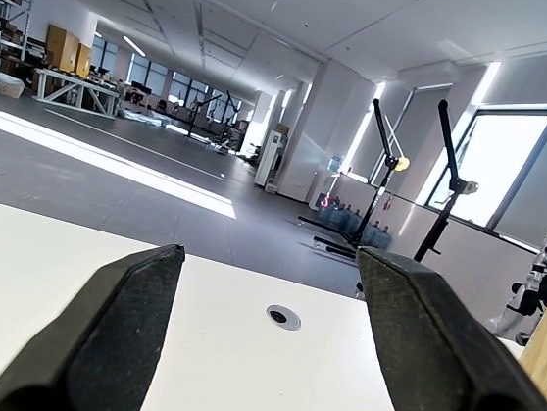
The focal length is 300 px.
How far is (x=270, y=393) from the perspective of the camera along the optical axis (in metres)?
0.29

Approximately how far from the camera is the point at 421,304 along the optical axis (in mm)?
62

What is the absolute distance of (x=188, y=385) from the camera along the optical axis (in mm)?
269

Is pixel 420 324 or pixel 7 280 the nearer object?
pixel 420 324

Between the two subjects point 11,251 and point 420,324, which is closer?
point 420,324

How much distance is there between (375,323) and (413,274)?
0.077 ft

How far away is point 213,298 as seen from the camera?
417mm

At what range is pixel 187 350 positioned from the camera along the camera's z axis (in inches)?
12.13

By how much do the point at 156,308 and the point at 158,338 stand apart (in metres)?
0.01

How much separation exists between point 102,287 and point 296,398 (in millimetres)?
309

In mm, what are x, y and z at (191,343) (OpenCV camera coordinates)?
(-91, 153, 320)

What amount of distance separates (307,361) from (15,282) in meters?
0.34

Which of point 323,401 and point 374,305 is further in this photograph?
point 323,401

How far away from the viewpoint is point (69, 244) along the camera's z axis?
411mm

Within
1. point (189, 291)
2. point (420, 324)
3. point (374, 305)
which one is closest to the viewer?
point (420, 324)

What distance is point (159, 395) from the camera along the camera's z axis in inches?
9.77

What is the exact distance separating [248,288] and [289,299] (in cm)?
7.5

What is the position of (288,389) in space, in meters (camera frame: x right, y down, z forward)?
(0.016, 0.199, 0.307)

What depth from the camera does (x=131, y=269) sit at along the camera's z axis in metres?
0.07

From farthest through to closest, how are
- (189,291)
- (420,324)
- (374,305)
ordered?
1. (189,291)
2. (374,305)
3. (420,324)

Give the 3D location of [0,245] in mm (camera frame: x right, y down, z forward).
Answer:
(-328, 49, 358)

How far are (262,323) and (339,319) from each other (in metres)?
0.16

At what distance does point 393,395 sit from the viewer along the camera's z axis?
7.1cm
